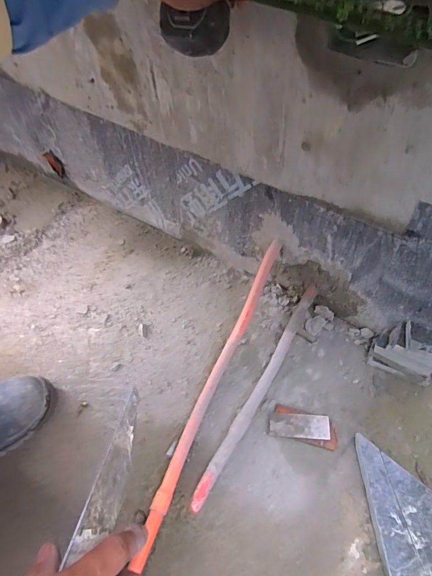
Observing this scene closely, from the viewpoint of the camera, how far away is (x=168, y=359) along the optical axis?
673 millimetres

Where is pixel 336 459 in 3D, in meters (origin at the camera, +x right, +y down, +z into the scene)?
(0.200, 0.284, 0.544)

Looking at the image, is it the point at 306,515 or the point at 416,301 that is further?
the point at 416,301

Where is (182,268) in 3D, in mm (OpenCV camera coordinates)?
(-75, -43, 823)

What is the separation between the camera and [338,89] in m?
0.447

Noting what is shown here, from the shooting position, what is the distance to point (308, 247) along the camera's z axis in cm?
64.2

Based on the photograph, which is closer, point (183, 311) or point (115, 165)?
point (183, 311)

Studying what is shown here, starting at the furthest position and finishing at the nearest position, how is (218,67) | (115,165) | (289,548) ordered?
(115,165) > (218,67) > (289,548)

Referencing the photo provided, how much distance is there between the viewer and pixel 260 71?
19.26 inches

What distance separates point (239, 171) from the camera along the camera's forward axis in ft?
2.051

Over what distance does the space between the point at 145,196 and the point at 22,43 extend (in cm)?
53.1

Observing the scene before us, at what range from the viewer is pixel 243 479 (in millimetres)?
529

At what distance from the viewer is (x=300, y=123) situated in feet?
1.659

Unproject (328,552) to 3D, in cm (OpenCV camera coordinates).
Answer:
(16.3, 38.0, 46.8)

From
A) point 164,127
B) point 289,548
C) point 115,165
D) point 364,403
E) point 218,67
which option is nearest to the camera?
point 289,548

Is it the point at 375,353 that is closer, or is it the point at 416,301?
the point at 416,301

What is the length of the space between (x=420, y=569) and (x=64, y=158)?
1.113m

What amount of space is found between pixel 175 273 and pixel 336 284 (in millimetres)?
362

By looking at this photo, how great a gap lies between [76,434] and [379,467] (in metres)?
0.502

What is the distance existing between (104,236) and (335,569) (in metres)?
0.823

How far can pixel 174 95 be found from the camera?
60.9 centimetres

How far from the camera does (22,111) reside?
93.2 centimetres

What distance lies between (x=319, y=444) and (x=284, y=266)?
13.56 inches
